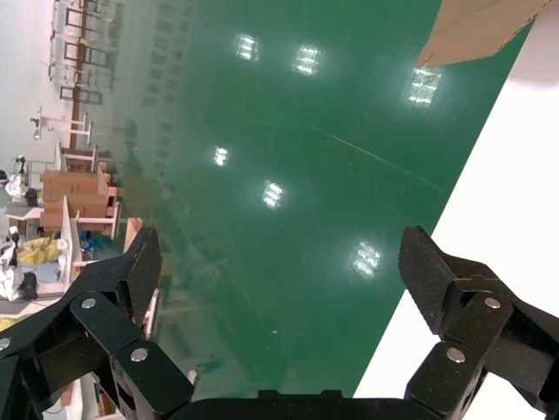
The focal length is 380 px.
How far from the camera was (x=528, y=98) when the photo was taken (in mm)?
260

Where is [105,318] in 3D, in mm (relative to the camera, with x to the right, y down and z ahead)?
(-45, 28, 95)

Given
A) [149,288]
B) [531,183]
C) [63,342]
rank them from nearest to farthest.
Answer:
1. [63,342]
2. [149,288]
3. [531,183]

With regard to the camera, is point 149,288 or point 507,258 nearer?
point 149,288

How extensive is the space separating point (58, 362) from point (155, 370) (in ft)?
0.117

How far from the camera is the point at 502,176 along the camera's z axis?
0.890 feet

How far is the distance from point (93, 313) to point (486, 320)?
102 mm

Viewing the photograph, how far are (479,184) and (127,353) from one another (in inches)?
10.79

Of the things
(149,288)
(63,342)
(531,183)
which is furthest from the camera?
(531,183)

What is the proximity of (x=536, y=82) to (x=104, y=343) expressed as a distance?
292 millimetres

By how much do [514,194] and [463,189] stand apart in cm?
3.6

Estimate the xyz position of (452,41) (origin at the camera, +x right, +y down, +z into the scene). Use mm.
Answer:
(143, -139, 322)

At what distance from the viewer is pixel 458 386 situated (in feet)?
0.253

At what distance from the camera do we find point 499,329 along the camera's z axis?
0.313ft

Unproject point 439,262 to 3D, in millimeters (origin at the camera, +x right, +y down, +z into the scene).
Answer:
(54, 18, 131)

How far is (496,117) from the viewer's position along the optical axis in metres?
0.276

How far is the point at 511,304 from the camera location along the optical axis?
10.7 centimetres

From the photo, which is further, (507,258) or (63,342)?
(507,258)

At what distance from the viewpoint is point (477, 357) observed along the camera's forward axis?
0.280 ft

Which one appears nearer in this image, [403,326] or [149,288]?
[149,288]

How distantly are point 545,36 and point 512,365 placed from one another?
239 mm

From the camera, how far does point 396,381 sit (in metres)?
0.338

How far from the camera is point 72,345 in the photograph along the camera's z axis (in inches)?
3.82
